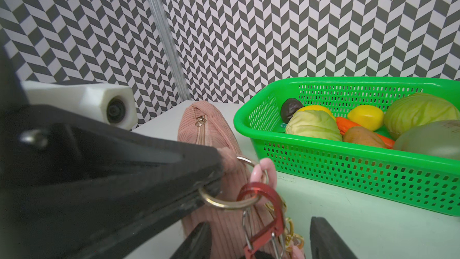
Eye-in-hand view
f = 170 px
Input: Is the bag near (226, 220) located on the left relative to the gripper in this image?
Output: Yep.
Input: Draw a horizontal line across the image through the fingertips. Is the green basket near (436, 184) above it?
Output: Yep.
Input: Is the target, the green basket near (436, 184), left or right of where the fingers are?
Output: Right.
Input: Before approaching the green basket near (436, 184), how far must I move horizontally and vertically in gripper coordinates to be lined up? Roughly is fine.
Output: 21 cm to the right; 5 cm down.
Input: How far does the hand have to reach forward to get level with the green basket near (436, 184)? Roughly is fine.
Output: 8 cm.
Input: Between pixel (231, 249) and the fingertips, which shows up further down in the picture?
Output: Pixel (231, 249).
